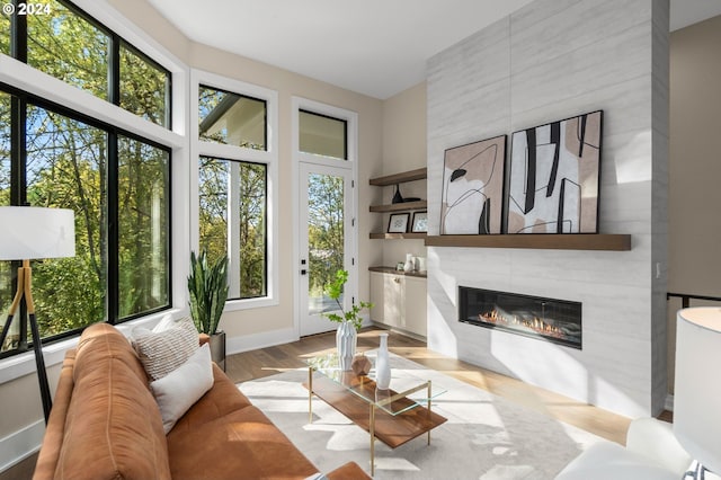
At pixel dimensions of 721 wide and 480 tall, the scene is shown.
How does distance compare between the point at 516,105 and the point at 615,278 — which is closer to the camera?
the point at 615,278

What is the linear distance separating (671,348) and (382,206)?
3.38 metres

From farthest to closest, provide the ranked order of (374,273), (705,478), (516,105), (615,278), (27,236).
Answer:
1. (374,273)
2. (516,105)
3. (615,278)
4. (27,236)
5. (705,478)

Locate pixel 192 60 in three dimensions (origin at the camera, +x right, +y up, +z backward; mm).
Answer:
(-1763, 1881, -3818)

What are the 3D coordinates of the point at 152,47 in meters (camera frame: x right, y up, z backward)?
(-1.86, 1.71, -3.26)

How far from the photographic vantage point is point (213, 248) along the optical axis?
13.3 feet

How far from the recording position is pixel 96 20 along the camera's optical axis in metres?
2.79

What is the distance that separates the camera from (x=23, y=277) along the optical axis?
1.93 meters

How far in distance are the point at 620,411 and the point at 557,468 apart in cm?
106

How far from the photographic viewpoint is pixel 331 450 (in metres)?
2.20

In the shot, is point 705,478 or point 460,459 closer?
point 705,478

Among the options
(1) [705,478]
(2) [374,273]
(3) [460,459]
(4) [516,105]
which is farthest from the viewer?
(2) [374,273]

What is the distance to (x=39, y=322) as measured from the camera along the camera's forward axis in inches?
94.2

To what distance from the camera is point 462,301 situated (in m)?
3.84

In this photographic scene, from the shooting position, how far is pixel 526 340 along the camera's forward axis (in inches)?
128

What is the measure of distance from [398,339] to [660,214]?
9.68ft

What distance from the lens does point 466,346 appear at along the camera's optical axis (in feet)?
12.3

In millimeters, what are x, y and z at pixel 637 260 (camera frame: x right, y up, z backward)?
(1971, -149, -2600)

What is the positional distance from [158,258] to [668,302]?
4.59m

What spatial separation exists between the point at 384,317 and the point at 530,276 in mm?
2285

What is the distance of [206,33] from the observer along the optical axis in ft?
12.0

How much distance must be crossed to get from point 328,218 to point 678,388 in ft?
14.1

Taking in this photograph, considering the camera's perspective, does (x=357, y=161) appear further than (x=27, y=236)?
Yes
